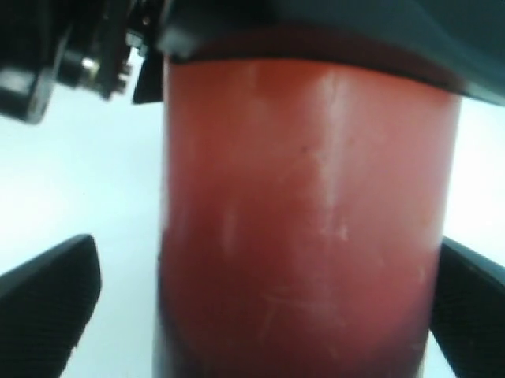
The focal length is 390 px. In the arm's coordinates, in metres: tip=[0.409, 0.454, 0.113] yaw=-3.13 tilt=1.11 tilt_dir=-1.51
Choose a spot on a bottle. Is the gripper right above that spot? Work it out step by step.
Bottle: at (308, 212)
Going straight down, the gripper lands at: (256, 281)
Error right in the picture: about 0.013 m
Error up in the picture: about -0.014 m, ignoring height (the point only appears above the landing spot because of the viewpoint)
Picture right, in the arm's axes = (cos(yaw), sin(yaw)) = (cos(-3.13), sin(-3.13)) = (-1.000, -0.012)
Picture up, in the arm's axes = (-sin(yaw), cos(yaw)) = (0.012, -1.000)
Move = error right * picture right + error up * picture up = 0.013 * (-1.000, -0.012) + (-0.014) * (0.012, -1.000) = (-0.013, 0.014) m
Goal = tip + move = (0.409, 0.454) + (-0.013, 0.014) = (0.396, 0.468) m
Length of the move = sqrt((-0.013)^2 + 0.014^2) = 0.019 m
Lined up (within 0.02 m)? 0.019 < 0.02, so yes
